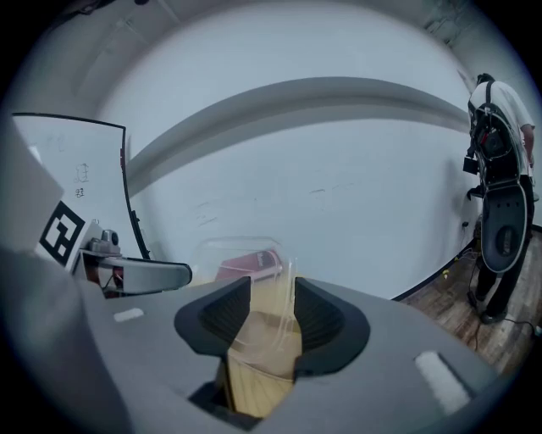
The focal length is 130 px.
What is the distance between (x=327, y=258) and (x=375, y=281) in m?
0.405

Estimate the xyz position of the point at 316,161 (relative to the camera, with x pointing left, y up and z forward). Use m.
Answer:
(-0.212, 0.260, 0.580)

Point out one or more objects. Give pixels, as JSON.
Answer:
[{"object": "container", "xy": [246, 254]}]

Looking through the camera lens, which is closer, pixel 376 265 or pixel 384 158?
pixel 384 158

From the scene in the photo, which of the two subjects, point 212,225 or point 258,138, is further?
point 212,225

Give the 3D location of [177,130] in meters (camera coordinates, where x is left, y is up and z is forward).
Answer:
(0.498, 0.436, 0.502)

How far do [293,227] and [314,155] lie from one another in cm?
37.2

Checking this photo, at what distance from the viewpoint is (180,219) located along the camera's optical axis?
2.268 ft

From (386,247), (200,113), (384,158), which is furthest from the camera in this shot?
(386,247)

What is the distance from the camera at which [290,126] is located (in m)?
0.566

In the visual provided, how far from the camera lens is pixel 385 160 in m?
0.535

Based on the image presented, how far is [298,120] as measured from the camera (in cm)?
55.7

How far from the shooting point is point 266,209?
631 millimetres

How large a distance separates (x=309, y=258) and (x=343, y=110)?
81.9 cm

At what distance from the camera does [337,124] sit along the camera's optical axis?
539 mm

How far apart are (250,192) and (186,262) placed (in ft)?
2.069

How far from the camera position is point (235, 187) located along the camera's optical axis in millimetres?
632

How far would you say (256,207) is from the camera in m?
0.634
